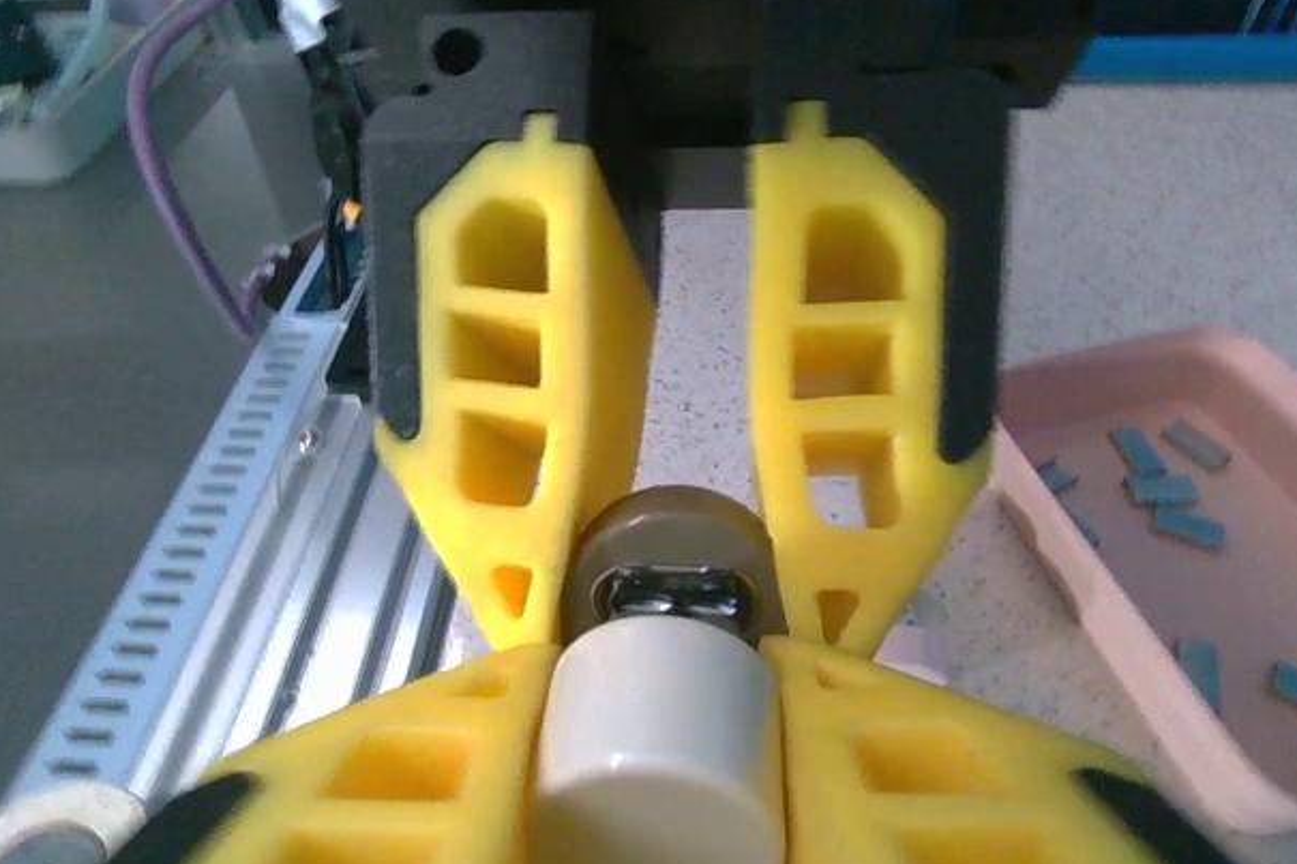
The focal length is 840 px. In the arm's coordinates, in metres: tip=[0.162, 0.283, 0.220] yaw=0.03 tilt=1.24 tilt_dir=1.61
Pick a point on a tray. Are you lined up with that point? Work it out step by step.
Tray: pixel (1060, 414)
Where the gripper would land if lowered straight down: (658, 682)
Error right in the image ≈ 0.178 m
Error up in the image ≈ 0.209 m
Image right, in the arm's axes = (cos(yaw), sin(yaw)) = (cos(0.03), sin(0.03)) = (1.000, 0.030)
Image up, in the arm's axes = (-sin(yaw), cos(yaw)) = (-0.030, 1.000)
Move = error right × image right + error up × image up = 0.178 × (1.000, 0.030) + 0.209 × (-0.030, 1.000) = (0.172, 0.214) m
New position = tip + move = (0.162, 0.283) + (0.172, 0.214) = (0.334, 0.497) m
Length of the move = √(0.172² + 0.214²) = 0.275 m
Lined up (within 0.02 m)? 0.275 ≥ 0.02, so no
